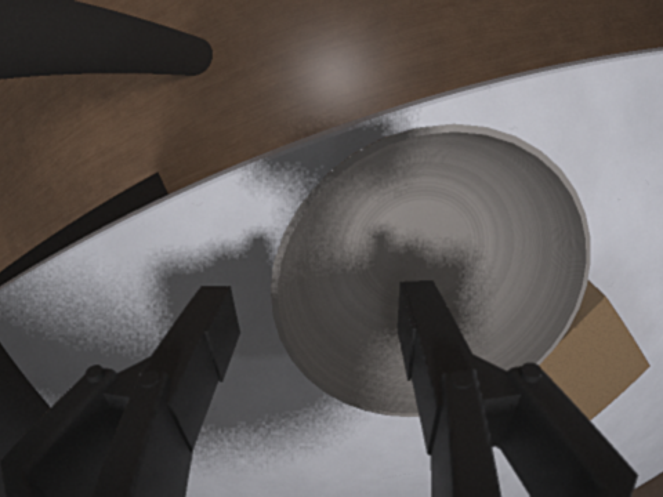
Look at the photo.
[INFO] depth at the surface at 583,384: 23.1 centimeters.
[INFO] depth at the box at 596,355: 21.9 centimeters.
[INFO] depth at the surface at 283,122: 77.1 centimeters.
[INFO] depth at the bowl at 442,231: 20.4 centimeters.
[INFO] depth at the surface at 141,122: 76.3 centimeters.
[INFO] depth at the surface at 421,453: 29.8 centimeters.
